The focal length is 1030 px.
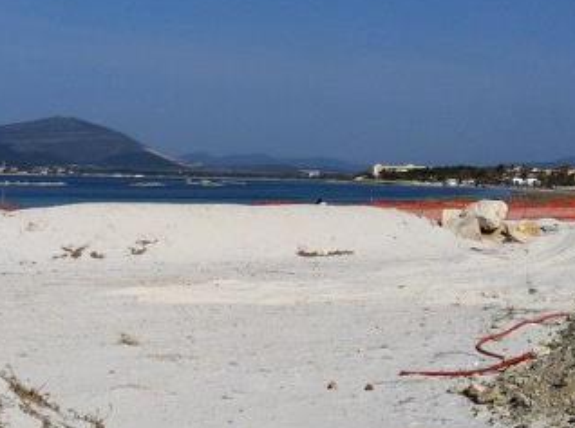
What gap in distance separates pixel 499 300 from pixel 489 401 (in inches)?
341

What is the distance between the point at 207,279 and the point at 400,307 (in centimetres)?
571

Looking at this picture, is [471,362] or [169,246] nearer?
[471,362]

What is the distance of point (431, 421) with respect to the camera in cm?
1083

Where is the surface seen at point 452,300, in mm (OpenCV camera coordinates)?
(3149, 1654, 19910)

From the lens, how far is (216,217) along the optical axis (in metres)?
32.1

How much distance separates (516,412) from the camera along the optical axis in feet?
35.5

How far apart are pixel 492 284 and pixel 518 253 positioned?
766cm

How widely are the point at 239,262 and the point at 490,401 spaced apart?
55.0ft

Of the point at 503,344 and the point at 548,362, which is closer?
the point at 548,362

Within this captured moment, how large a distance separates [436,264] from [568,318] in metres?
9.91

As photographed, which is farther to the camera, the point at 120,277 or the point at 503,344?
the point at 120,277

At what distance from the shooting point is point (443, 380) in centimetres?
1271

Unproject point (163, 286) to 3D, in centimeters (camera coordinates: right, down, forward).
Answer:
(-262, 153, 2170)

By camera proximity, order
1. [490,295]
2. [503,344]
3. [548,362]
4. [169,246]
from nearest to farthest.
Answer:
[548,362]
[503,344]
[490,295]
[169,246]

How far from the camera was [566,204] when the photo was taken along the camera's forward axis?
4960 cm

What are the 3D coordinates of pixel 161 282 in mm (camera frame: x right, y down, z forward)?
(-2754, 1502, 22462)

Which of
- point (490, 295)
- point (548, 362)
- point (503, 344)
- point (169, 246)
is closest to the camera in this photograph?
point (548, 362)

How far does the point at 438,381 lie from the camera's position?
1262 cm

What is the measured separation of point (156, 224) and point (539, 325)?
53.1ft

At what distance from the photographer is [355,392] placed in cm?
1226

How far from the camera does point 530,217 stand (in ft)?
142

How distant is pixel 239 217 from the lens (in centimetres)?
3236
